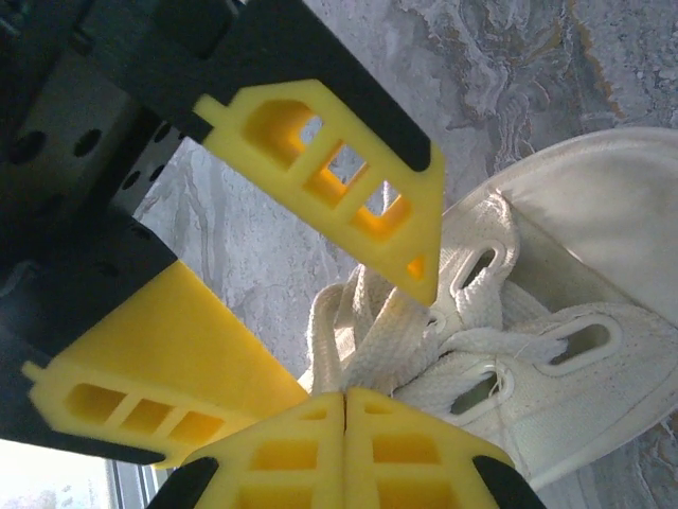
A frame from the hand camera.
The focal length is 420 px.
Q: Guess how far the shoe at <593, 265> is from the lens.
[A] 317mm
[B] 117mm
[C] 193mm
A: B
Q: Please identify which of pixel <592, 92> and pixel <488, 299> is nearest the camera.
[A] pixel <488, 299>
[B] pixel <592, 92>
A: A
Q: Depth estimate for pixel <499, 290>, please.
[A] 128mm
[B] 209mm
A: A
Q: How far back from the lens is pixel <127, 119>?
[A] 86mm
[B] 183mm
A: A
